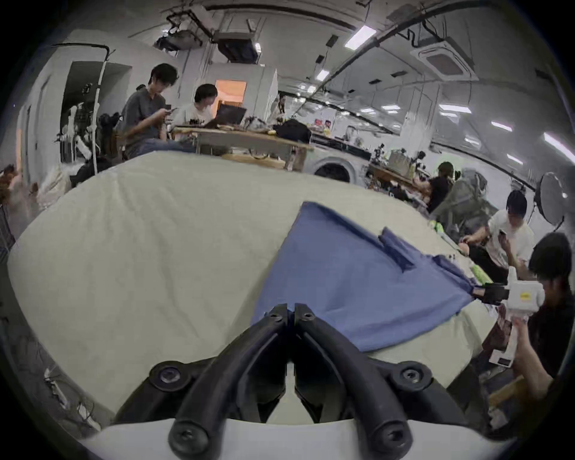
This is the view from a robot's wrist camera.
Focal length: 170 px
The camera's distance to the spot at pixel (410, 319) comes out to twenty-three centimetres.
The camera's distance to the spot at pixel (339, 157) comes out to one hundred thirty-one centimetres.
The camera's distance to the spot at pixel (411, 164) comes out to one hundred forty-six centimetres.
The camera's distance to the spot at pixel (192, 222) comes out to thirty-four centimetres.
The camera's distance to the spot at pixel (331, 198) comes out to seventy-one centimetres.
